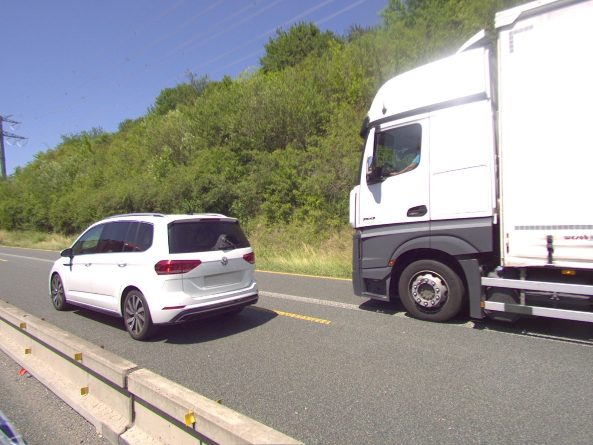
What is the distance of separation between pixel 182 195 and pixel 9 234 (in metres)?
36.0

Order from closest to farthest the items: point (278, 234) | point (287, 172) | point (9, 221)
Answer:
point (278, 234) < point (287, 172) < point (9, 221)

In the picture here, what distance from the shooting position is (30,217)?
36.3 meters

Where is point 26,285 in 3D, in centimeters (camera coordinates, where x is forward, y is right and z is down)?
(937, -711, 161)

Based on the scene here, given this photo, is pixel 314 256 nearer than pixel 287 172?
Yes

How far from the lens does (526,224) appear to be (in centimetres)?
471

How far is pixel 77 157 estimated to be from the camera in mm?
46890

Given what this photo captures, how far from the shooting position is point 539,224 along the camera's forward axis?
4.60 meters

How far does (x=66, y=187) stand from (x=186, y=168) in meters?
20.0

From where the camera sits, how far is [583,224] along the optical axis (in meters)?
4.36

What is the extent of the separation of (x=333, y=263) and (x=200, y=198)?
16479 millimetres

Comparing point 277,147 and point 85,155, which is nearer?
point 277,147

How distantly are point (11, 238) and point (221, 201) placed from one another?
32332 mm

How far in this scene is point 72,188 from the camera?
34575 mm

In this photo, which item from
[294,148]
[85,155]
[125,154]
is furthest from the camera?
[85,155]

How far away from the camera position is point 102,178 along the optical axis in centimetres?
3297

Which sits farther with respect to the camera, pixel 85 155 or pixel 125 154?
pixel 85 155

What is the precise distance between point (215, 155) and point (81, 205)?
16.5 metres

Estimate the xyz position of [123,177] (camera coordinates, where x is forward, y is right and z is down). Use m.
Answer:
(29.40, -14.06, -3.59)

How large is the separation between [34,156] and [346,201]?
62202 mm

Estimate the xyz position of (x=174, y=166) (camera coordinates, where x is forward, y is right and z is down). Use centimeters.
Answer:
(2336, -787, -349)

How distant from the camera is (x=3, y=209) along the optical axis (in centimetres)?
3877

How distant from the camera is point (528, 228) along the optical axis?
15.3 feet
